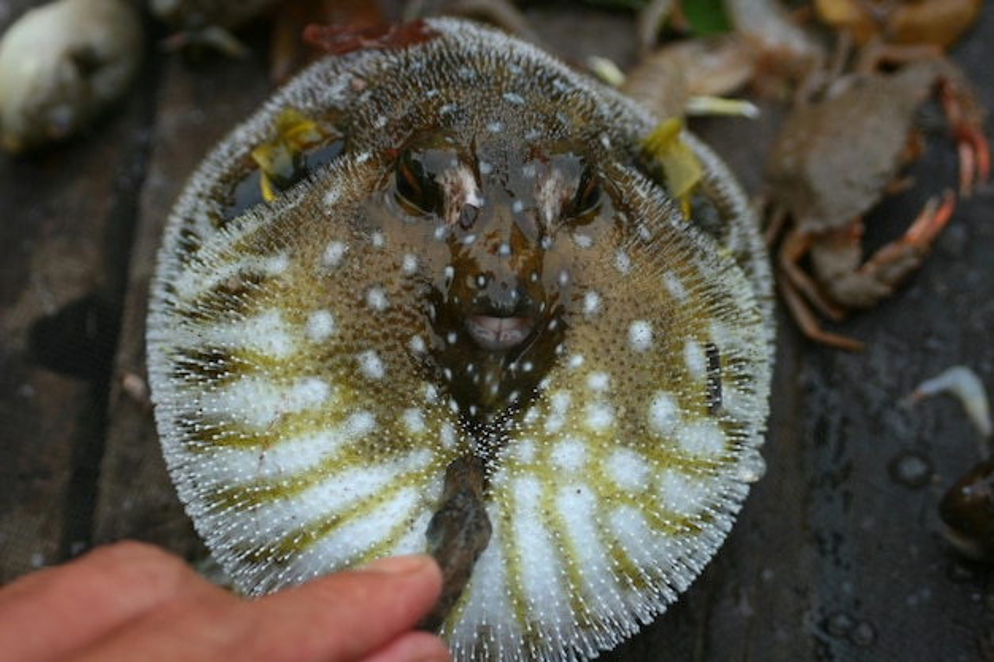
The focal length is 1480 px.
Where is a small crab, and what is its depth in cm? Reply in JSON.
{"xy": [853, 181], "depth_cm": 35.2}
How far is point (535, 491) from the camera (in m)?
0.252
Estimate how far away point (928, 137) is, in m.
0.373
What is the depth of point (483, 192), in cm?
25.0
